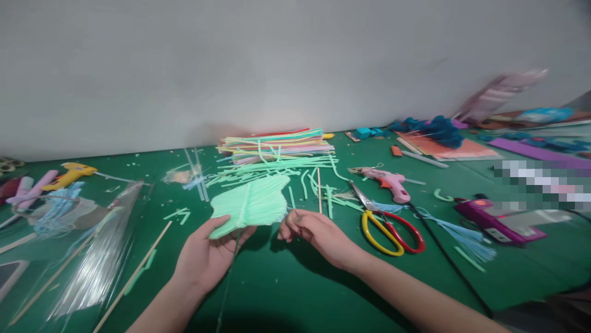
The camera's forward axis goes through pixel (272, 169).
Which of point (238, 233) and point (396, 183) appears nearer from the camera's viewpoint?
point (238, 233)

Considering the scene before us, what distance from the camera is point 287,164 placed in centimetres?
42.3

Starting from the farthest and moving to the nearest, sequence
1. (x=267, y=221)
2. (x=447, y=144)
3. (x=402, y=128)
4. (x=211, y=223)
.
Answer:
(x=402, y=128) → (x=447, y=144) → (x=211, y=223) → (x=267, y=221)

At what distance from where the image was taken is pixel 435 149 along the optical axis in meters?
0.49

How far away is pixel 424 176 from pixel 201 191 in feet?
1.94

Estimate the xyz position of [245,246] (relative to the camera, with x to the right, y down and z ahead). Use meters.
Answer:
(-0.049, 0.189, 0.271)

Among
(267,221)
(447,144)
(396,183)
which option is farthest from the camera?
(447,144)

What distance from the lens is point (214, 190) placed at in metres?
0.38

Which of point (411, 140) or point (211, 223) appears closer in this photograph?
point (211, 223)

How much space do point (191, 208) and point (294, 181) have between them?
259 millimetres

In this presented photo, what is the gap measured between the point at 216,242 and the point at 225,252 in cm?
2.4

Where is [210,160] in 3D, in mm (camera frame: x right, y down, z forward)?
(-196, -36, 466)

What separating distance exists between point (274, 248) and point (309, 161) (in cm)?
29.6

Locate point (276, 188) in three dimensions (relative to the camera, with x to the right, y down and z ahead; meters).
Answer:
(0.008, 0.049, 0.272)

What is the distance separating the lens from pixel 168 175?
39.9 centimetres

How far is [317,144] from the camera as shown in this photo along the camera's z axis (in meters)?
0.46

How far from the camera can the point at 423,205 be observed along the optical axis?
0.33 m

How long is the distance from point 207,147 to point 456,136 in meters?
0.83

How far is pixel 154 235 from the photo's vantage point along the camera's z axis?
29.2cm

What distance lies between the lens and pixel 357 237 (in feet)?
0.93

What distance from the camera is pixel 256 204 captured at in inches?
9.35

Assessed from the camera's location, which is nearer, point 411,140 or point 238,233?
point 238,233

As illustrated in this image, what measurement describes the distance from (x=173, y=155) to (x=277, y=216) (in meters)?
0.47
